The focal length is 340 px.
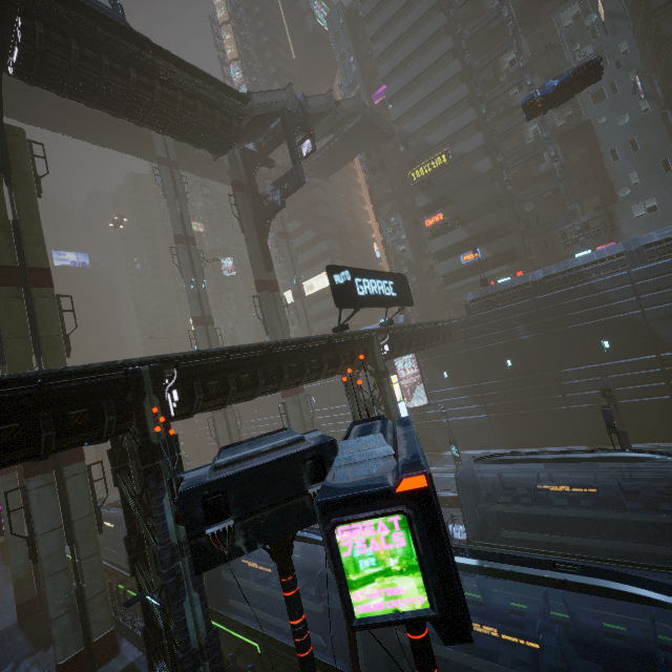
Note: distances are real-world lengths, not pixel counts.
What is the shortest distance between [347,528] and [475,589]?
914cm

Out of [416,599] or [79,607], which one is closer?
[416,599]

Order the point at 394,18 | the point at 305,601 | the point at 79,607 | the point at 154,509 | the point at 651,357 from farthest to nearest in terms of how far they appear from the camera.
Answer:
the point at 394,18 → the point at 651,357 → the point at 79,607 → the point at 305,601 → the point at 154,509

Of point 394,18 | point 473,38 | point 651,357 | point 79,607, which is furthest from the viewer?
point 394,18

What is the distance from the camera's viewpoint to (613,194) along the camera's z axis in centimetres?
3516

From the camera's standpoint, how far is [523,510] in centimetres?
1277

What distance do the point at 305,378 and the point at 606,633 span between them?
14.5 meters

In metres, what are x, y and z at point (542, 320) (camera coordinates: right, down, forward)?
(16.39, -1.21, 26.69)

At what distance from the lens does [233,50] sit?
6425cm

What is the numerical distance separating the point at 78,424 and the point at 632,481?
2107 centimetres

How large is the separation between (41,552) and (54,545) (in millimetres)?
454

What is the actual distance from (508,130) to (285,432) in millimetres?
43591

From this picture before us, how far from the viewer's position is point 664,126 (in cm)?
3039

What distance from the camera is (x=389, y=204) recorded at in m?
46.2

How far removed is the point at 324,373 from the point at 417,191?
112ft

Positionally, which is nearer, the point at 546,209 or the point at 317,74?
the point at 546,209

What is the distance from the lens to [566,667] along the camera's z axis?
7.21 m

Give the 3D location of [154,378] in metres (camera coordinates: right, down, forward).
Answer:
(-5.83, 1.37, 10.82)

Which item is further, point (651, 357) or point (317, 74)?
point (317, 74)

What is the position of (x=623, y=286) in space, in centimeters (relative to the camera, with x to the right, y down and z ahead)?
(2021, -351, 2364)

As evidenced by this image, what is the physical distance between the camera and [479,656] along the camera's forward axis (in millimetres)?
7770

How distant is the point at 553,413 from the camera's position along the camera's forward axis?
87.6 feet

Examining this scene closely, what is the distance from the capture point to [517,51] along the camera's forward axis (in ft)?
117
